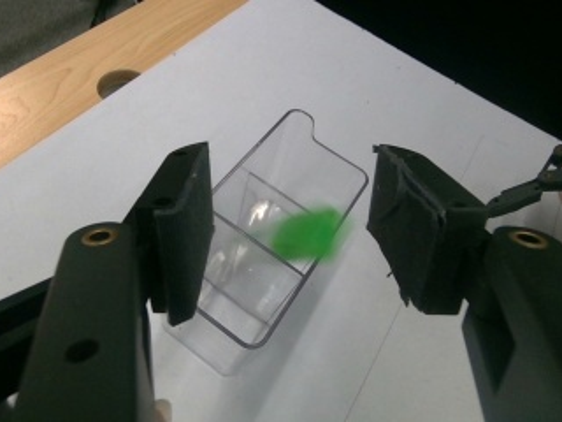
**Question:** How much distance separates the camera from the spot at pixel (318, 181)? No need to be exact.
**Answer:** 0.25 m

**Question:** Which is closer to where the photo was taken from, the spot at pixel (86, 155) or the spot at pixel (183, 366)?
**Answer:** the spot at pixel (183, 366)

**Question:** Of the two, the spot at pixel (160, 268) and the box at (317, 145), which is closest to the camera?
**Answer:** the spot at pixel (160, 268)

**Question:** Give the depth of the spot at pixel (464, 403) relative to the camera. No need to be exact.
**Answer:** 0.26 m

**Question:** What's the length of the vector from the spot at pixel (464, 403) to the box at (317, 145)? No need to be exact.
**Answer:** 0.20 m

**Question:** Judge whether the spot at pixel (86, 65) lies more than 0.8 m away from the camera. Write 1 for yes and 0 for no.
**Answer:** 0

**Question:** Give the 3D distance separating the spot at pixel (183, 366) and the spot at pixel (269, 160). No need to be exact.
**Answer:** 0.14 m

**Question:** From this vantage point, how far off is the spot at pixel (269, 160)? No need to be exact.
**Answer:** 0.24 m

